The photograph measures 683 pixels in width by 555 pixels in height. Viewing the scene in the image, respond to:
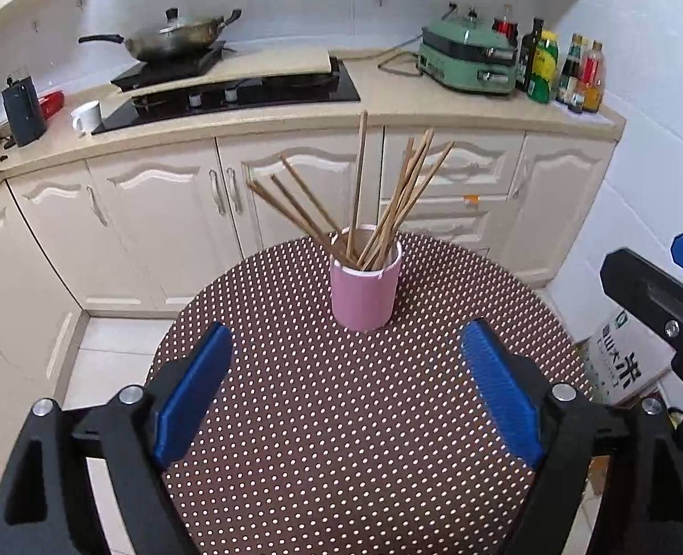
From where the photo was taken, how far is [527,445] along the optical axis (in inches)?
2.84

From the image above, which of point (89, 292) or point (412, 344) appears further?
point (89, 292)

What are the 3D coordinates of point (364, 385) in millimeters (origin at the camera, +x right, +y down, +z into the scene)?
(26, 126, 387)

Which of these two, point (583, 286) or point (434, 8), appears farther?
point (583, 286)

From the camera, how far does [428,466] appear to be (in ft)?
1.05

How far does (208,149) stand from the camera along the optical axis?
29.37 inches

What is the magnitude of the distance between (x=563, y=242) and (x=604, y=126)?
1.628 feet

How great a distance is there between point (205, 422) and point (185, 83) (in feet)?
2.58

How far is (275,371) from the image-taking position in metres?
0.40

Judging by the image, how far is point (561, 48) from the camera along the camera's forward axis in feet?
2.82

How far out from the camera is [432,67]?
88.2cm

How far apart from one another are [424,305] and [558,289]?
3.765ft

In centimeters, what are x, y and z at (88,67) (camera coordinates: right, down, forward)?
(-107.2, -82.1, 93.8)

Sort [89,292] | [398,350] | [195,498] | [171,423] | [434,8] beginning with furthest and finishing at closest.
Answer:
[89,292] > [434,8] > [398,350] > [195,498] > [171,423]

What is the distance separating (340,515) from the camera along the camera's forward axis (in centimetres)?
28.4

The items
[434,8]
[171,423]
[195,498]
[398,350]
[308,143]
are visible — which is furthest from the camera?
[434,8]

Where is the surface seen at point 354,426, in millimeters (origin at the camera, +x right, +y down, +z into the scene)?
(13, 164, 354)

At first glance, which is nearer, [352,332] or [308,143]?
[352,332]

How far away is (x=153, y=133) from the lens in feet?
2.25

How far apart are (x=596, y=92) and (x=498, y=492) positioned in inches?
46.30

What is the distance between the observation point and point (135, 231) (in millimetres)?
904

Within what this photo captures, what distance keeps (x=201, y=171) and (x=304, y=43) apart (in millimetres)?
669

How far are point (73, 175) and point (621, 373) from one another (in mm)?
1666
